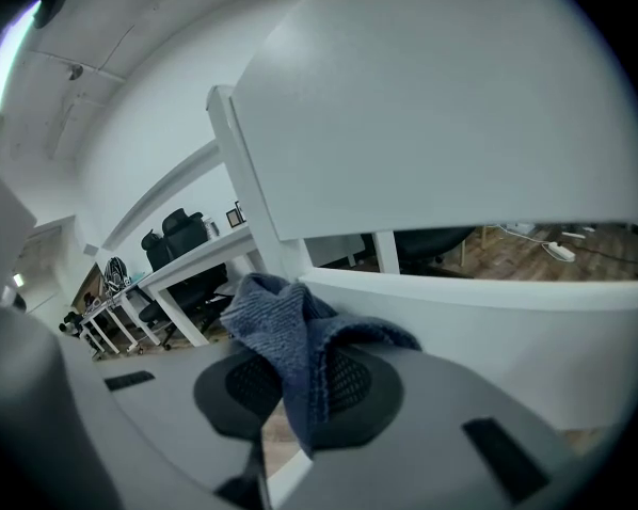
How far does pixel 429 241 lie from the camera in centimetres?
57.7

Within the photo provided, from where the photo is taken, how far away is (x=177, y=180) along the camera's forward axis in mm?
1147

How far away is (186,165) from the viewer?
1059mm

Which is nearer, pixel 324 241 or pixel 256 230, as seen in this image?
pixel 256 230

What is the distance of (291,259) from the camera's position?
0.107 metres

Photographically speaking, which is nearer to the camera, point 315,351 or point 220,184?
point 315,351

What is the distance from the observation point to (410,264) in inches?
38.89

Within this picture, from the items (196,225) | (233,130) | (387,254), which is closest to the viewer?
(233,130)

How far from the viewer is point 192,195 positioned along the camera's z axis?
122.2 centimetres

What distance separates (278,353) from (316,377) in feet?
0.091

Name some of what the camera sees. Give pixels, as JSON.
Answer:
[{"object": "panel", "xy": [453, 118]}, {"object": "cloth", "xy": [291, 330]}]

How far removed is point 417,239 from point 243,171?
695mm

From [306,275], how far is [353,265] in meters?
1.429

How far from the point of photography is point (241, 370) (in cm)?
6.4

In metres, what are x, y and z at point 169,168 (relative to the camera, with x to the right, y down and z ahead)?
(-1.303, -0.766, 0.973)

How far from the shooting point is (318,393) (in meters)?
0.078

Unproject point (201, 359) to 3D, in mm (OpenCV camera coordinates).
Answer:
(-59, 54, 63)

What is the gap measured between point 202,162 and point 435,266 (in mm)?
2016
